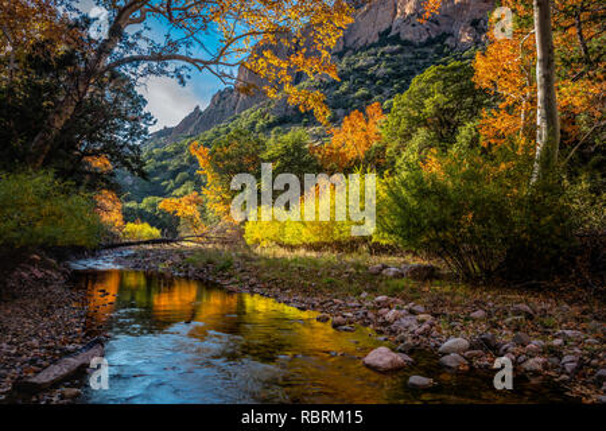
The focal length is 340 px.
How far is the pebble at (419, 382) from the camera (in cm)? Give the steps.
Edges: (407, 380), (434, 384)
Real span ≈ 29.5 cm
Span in the image = √((434 − 407)² + (384 − 380)²) = 27 px
Distance from the camera = focal length × real span ÷ span in the image = 340 × 29.5 ÷ 27 = 371.5 cm
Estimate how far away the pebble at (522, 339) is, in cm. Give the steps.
Edges: (512, 339), (530, 339)
Real span ≈ 25.5 cm
Span in the image = 530 − 512 = 18 px
Distance from the camera = focal length × real span ÷ span in the image = 340 × 25.5 ÷ 18 = 481.7 cm
